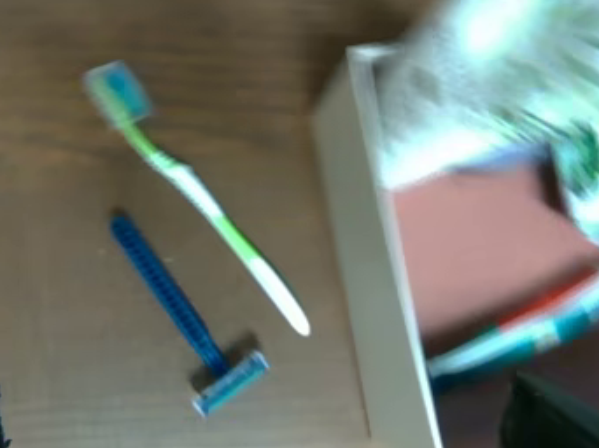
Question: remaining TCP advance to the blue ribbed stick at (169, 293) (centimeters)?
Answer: Approx. 19.0 cm.

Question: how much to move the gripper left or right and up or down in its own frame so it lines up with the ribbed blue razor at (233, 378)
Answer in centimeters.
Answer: Left 0.4 cm, down 14.8 cm.

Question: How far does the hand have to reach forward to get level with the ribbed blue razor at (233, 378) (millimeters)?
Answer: Approx. 167 mm.

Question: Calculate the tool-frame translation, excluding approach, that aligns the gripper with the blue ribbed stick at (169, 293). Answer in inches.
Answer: Left 1.6 in, down 4.2 in.

